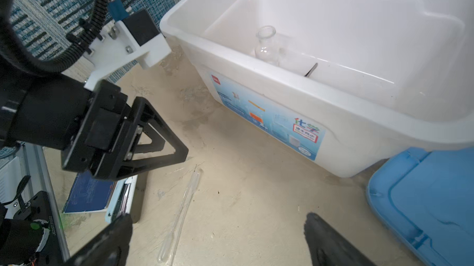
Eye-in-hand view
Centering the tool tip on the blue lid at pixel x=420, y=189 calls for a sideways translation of ten inches right.
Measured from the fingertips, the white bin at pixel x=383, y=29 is thirteen inches away.
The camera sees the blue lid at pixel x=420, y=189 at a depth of eight inches.
